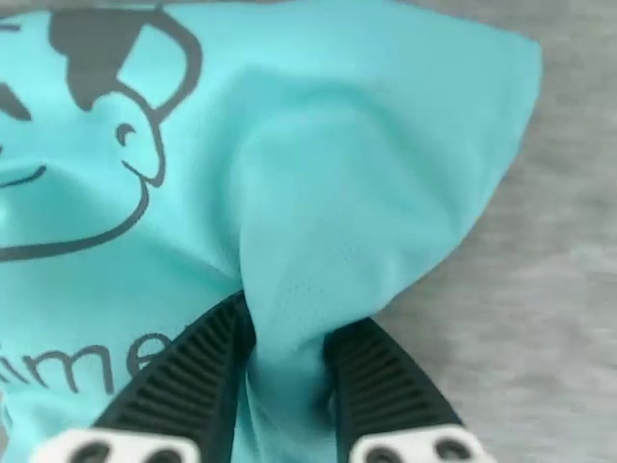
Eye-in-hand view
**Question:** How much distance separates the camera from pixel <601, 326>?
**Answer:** Somewhere near 16 cm.

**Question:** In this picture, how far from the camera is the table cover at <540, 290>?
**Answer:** It's roughly 16 cm from the lens.

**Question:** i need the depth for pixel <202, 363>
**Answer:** About 10 cm from the camera.

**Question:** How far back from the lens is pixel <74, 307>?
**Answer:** It's roughly 14 cm from the lens.

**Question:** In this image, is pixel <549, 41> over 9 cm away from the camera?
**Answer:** Yes

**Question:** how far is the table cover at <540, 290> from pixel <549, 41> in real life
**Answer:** I get 8 cm.

